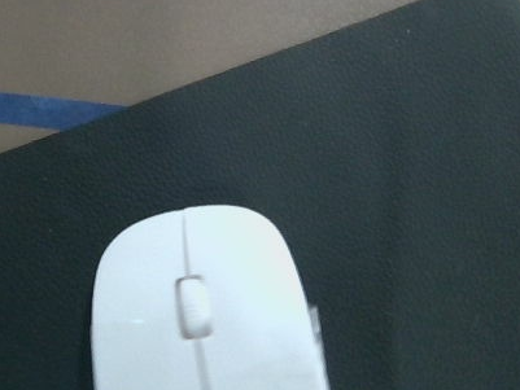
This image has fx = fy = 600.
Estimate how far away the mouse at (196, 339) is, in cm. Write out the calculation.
Physical size ≈ 5.5 cm
Edge pixels: (92, 348), (314, 331)
Size in pixels = √((314 − 92)² + (348 − 331)²) = 223 px
Distance = focal length × physical size / size in pixels = 600 × 5.5 / 223 = 14.8 cm
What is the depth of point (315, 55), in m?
0.194
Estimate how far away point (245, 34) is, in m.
0.196
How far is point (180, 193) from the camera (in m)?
0.185
